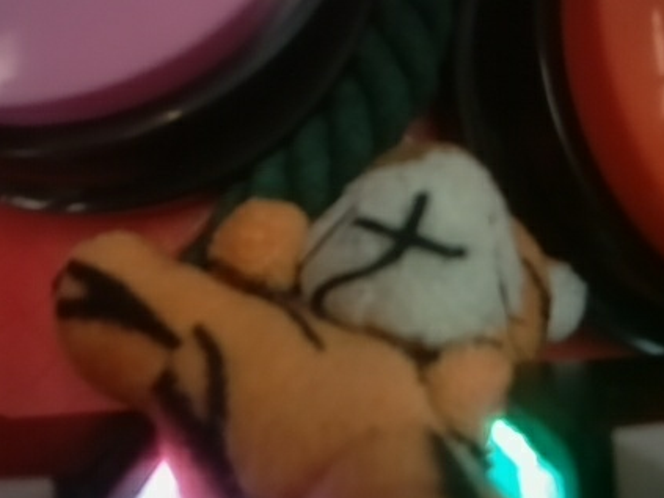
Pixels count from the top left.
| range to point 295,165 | 7 cm |
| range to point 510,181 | 7 cm |
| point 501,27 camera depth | 6 cm |
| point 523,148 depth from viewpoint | 6 cm |
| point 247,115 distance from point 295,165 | 1 cm |
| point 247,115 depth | 6 cm |
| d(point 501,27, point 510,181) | 2 cm |
